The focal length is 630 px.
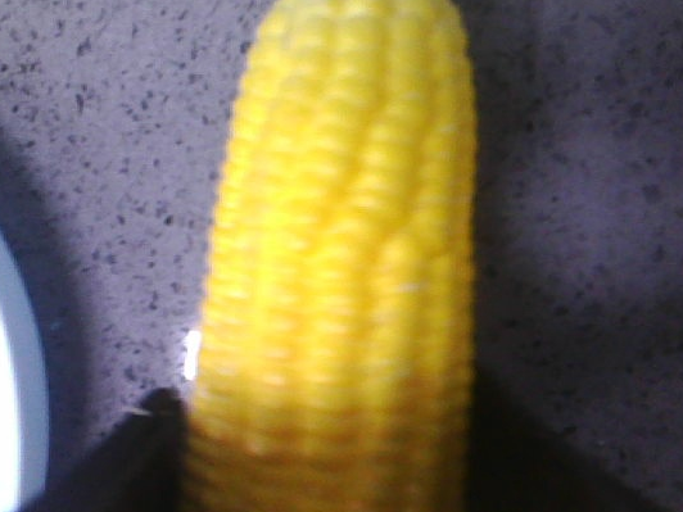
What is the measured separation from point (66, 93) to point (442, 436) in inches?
4.83

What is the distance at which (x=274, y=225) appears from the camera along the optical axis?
0.093 meters

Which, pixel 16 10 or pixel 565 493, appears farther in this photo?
pixel 16 10

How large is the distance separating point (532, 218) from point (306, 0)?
0.061 meters

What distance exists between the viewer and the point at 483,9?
13.0cm

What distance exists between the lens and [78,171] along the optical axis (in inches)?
6.07

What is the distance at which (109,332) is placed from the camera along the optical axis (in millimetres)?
153

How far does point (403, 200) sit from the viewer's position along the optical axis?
93 mm

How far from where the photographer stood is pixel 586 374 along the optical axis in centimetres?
12.5

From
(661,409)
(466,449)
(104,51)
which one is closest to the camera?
(466,449)

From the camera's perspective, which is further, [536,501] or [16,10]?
[16,10]

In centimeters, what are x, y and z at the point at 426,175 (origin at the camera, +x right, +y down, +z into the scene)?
(1.3, -1.2, 9.5)

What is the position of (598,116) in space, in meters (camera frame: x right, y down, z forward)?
(0.049, -0.027, 0.125)

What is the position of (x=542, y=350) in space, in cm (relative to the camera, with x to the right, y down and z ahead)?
(4.0, 1.9, 12.7)

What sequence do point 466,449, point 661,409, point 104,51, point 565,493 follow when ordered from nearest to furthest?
point 565,493, point 466,449, point 661,409, point 104,51

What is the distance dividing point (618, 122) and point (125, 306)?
0.115 metres

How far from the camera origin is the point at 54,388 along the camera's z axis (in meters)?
0.157

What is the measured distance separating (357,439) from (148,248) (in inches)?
3.16

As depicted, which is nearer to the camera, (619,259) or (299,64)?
(299,64)

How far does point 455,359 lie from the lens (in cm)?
9.6

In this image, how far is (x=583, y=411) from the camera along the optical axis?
125 millimetres

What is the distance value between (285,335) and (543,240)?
0.201 ft

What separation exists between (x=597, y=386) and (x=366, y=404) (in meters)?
0.056
